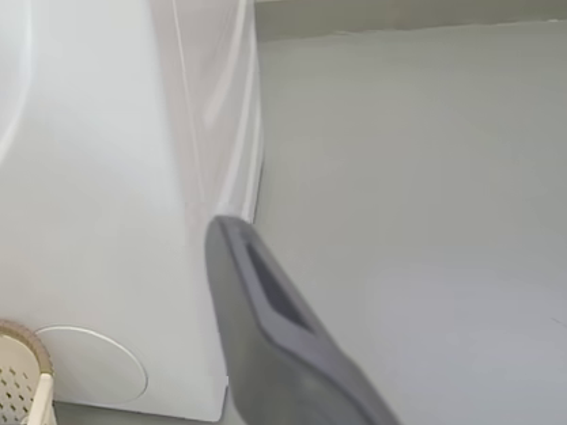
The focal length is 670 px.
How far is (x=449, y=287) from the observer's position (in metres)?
0.754

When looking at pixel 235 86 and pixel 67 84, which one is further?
pixel 235 86

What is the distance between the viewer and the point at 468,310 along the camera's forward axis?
731mm

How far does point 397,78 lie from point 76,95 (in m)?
0.763

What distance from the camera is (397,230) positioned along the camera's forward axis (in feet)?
2.707

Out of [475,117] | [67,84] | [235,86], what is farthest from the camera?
[475,117]

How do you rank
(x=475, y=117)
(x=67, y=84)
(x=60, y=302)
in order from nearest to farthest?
(x=67, y=84), (x=60, y=302), (x=475, y=117)

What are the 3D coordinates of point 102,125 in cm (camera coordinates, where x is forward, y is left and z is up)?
(40.2, 10.9, 5.4)

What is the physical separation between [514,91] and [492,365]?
47.7 centimetres

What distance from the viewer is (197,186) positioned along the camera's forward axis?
0.480 m

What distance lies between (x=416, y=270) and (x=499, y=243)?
94mm

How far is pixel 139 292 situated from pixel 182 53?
182 millimetres

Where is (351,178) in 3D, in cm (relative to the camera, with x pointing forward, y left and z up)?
(90.1, -7.7, 4.3)

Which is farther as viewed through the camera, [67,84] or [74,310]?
[74,310]

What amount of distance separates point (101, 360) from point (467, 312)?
36.0 centimetres

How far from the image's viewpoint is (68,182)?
43.2cm

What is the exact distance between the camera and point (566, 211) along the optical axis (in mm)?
838

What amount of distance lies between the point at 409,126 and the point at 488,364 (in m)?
0.390

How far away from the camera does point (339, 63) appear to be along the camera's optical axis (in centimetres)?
113.6

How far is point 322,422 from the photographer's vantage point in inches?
3.06

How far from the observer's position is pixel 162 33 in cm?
38.1

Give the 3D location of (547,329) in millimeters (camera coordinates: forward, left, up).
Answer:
(713, -225, -104)
